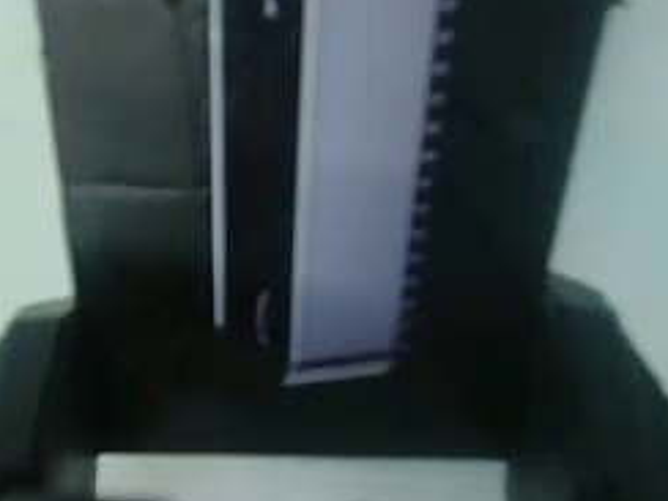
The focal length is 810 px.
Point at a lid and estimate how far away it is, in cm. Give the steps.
Position in the image: (346, 31)
Endpoints: (45, 43), (595, 43)
Size in the image = 595 - 45 = 550 px
Actual size: about 5.5 cm
Depth = focal length * actual size / size in the image = 810 * 5.5 / 550 = 8.1 cm
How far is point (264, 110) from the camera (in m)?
0.084
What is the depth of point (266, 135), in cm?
8.5
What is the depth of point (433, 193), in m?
0.089
